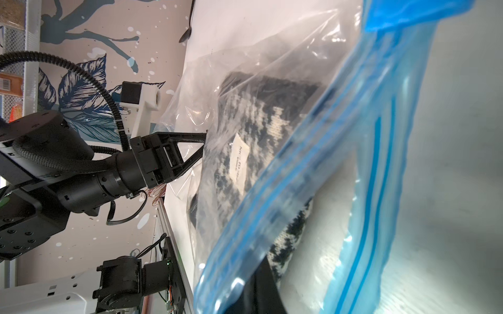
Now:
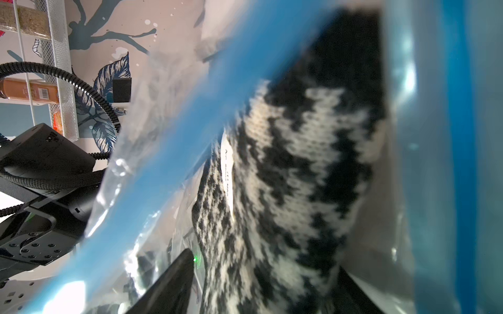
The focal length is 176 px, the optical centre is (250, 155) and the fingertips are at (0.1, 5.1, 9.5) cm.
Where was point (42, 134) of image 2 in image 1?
[58, 120]
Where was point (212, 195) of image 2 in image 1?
[217, 185]
